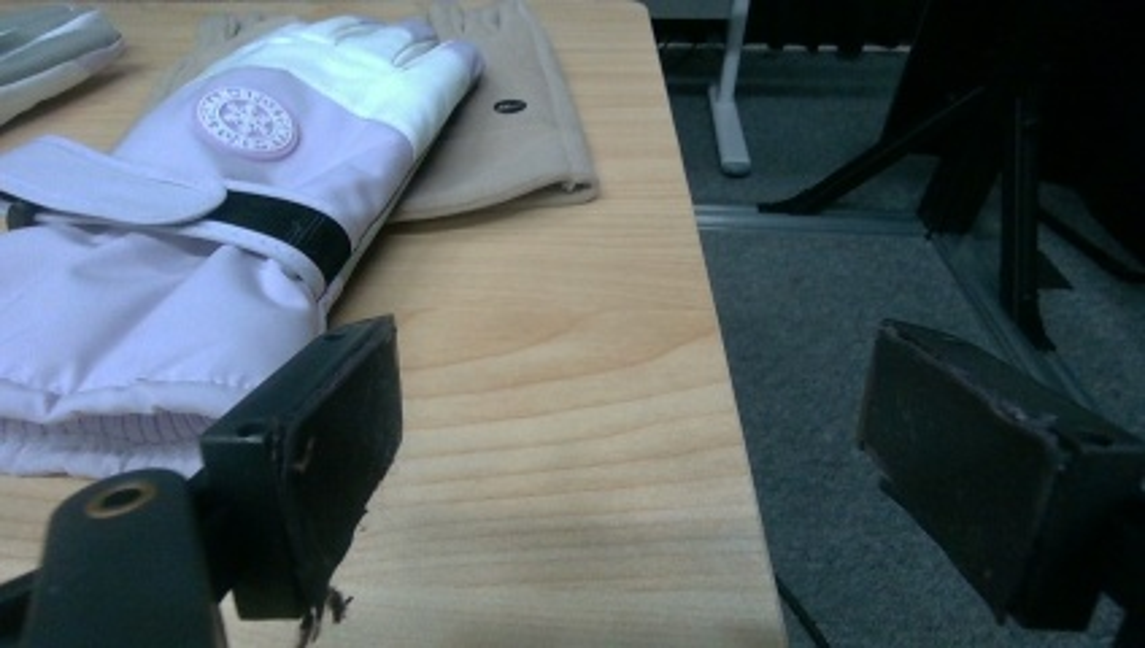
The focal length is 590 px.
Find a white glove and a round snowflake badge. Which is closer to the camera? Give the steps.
White glove: pixel (176, 268), depth ≈ 14.6 cm
Round snowflake badge: pixel (244, 120), depth ≈ 18.8 cm
Comparison: 14.6 < 18.8
Closer to the camera: white glove
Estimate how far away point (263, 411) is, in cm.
6.4
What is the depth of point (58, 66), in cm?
29.3
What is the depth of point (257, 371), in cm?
12.8
